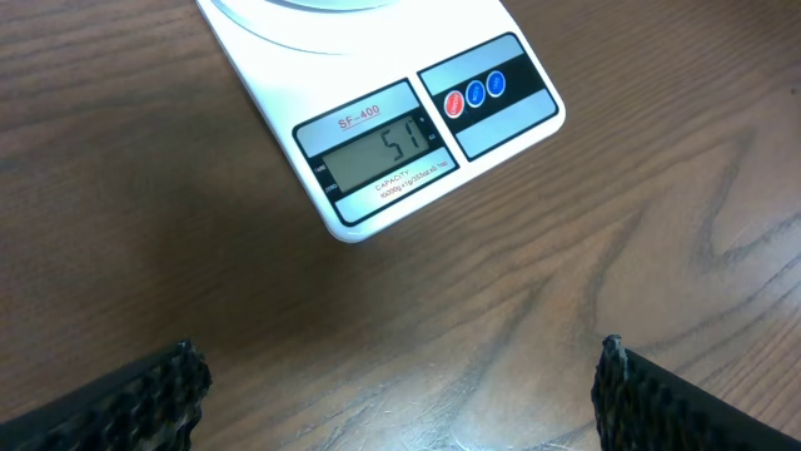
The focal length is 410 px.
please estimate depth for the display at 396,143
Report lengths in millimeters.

roughly 204 mm

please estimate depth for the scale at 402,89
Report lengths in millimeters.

roughly 210 mm

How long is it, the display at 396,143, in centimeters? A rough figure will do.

roughly 5 cm

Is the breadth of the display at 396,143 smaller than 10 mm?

no

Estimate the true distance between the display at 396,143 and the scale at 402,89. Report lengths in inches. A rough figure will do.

roughly 1 in

